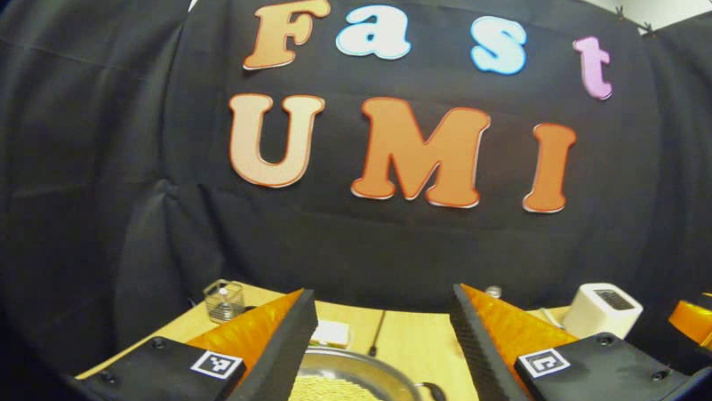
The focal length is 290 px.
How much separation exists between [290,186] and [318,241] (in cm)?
21.5

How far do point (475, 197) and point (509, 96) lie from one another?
366 millimetres

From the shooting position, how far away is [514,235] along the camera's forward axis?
0.78 metres

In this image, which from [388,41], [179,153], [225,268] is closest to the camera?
[388,41]

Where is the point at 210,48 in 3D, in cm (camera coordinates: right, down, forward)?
(-55.5, -60.3, 80.1)

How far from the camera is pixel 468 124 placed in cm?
74.1

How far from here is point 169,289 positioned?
2.749 feet

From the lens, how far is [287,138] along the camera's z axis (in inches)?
32.97

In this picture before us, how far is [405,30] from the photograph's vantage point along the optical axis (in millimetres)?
715

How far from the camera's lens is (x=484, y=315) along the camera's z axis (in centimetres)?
11.1

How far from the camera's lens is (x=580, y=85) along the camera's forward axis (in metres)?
0.64

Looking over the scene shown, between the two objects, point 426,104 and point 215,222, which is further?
point 215,222

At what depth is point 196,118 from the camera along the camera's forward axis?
854 millimetres

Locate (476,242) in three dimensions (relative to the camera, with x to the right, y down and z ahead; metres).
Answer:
(0.361, 0.153, 0.807)

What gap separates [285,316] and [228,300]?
627 mm

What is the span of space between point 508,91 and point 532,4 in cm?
42.6

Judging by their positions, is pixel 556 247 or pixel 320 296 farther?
pixel 320 296

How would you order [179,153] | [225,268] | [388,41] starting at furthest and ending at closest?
[225,268] > [179,153] > [388,41]

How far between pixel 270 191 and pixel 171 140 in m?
0.42

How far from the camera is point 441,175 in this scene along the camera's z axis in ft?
2.58

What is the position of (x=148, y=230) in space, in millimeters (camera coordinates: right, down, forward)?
(-704, 142, 777)

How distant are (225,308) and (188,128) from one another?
683mm

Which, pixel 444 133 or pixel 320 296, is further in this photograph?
pixel 320 296
